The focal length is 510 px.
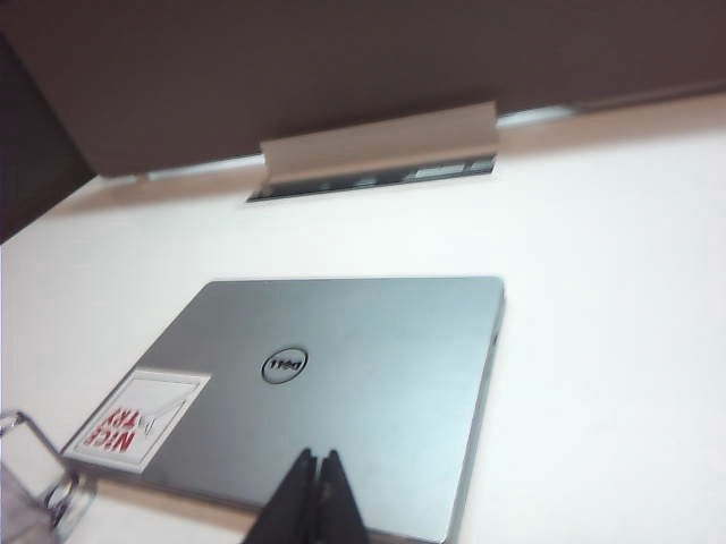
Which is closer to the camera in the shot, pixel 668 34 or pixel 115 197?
pixel 668 34

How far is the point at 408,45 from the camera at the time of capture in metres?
0.682

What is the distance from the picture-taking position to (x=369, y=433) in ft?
1.122

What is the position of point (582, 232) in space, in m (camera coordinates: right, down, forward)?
(0.199, -0.035, 0.483)

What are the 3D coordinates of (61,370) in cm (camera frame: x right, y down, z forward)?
(-32.7, 10.6, 55.1)

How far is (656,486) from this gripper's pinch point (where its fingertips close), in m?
0.262

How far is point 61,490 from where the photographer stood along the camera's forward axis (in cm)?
40.8

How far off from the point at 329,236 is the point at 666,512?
440 mm

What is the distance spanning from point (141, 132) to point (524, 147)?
2.181 ft

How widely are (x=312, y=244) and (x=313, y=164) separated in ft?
0.780

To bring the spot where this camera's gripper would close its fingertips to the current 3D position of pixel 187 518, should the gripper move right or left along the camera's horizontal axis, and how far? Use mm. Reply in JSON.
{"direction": "left", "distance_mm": 115}

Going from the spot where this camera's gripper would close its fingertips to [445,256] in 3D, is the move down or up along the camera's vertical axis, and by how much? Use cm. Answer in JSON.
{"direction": "up", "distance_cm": 5.1}

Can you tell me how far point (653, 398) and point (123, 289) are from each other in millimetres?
602

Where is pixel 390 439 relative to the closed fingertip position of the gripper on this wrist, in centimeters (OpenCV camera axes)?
(2.3, 7.2, 23.8)

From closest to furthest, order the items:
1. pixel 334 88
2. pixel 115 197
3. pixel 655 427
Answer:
1. pixel 655 427
2. pixel 334 88
3. pixel 115 197

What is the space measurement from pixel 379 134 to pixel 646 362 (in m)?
0.504

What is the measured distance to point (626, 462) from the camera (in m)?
0.298

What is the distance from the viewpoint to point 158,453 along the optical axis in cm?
38.2

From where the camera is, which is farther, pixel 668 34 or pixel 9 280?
pixel 9 280

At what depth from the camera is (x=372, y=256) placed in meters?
0.555

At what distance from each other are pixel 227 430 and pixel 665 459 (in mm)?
286

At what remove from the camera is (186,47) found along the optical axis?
774 mm

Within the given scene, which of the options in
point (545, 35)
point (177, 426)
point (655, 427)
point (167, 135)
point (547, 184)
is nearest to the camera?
point (655, 427)

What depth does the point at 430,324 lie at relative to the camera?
41.0 centimetres

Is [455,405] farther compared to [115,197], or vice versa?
[115,197]

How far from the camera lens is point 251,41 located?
73.9cm

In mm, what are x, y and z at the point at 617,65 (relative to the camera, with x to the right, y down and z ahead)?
(303, -251, 634)
